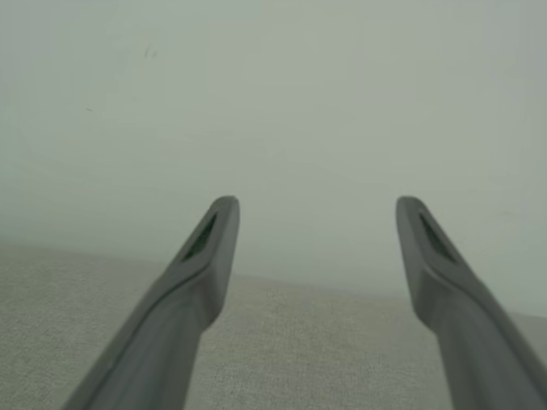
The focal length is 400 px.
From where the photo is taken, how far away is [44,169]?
27.19 inches

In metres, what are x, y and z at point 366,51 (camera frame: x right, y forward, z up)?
(0.128, 0.527, 0.213)

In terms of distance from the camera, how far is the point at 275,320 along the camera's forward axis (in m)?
0.405

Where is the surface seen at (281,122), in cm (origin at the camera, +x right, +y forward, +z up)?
(1.2, 58.2, 12.3)

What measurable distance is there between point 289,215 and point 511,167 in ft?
1.094

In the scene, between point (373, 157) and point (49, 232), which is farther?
point (49, 232)

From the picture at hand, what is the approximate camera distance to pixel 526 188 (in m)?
0.540

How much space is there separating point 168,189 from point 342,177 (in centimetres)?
27.9

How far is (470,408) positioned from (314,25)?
0.546 metres

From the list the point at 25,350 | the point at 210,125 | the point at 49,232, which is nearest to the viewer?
the point at 25,350

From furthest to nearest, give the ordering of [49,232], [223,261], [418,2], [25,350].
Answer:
[49,232], [418,2], [25,350], [223,261]

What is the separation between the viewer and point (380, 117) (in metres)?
0.550

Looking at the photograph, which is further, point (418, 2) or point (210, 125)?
point (210, 125)

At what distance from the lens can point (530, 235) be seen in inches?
22.02

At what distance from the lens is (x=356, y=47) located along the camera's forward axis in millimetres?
528

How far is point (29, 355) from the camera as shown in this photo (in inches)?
13.58

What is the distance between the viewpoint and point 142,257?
70.5cm

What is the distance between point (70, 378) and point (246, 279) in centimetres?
21.8

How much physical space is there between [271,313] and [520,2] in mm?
496

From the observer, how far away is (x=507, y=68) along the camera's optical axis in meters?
0.498

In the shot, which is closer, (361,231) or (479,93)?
(479,93)

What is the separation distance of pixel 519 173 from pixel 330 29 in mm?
338

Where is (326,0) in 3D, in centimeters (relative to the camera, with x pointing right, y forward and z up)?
(7.1, 51.8, 27.8)
